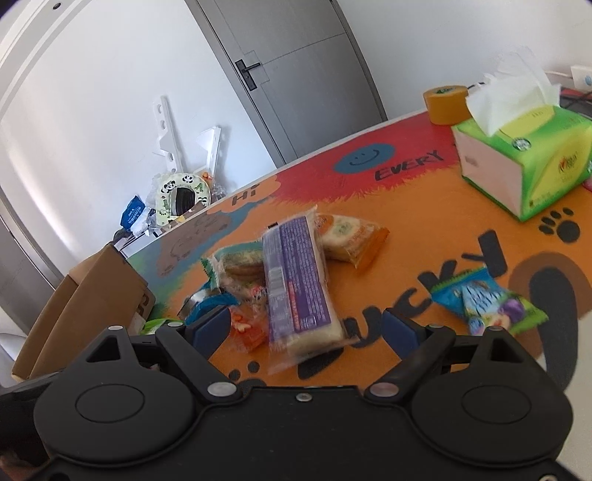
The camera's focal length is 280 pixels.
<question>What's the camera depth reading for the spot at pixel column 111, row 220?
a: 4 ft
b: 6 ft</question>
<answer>b</answer>
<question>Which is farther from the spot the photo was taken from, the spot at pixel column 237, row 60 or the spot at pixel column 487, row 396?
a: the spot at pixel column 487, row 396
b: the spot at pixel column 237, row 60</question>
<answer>b</answer>
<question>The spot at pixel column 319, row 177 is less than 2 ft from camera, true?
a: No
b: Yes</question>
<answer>b</answer>
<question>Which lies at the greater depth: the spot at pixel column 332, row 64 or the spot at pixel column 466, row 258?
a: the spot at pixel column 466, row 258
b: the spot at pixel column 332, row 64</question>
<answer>b</answer>
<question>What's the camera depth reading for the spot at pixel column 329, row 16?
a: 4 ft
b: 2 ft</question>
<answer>a</answer>
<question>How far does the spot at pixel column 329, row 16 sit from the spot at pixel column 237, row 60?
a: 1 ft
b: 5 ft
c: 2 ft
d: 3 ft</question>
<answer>c</answer>
